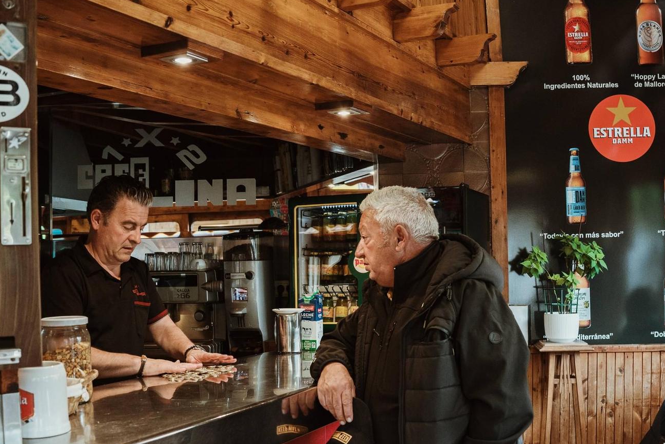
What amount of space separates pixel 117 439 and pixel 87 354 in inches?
21.6

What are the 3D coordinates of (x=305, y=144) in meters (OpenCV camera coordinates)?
(-0.15, -0.44, 4.16)

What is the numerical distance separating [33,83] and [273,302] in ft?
13.1

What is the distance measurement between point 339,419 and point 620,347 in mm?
2954

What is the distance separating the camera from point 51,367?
190 cm

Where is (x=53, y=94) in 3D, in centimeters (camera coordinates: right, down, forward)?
(-196, -89, 525)

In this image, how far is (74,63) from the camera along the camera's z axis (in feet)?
8.38

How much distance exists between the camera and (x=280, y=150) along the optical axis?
19.6 ft

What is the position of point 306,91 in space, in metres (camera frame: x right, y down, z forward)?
(-0.12, -0.62, 3.43)

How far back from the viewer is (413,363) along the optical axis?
6.80 feet

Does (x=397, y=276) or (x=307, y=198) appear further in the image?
(x=307, y=198)

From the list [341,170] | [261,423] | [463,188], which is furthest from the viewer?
[341,170]

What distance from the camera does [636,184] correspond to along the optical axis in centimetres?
474

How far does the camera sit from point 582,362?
453 cm

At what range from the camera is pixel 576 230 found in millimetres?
4745

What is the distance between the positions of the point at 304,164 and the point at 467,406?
12.5ft

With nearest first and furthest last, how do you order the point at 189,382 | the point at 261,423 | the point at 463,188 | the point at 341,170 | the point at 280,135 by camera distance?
the point at 261,423 < the point at 189,382 < the point at 280,135 < the point at 463,188 < the point at 341,170

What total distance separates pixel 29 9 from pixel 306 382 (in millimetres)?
1488

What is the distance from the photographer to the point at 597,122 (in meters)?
4.80

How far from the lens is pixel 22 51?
1929 millimetres

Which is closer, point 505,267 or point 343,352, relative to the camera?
point 343,352

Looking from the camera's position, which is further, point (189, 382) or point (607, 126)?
point (607, 126)

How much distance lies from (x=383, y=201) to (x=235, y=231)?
4.05 metres
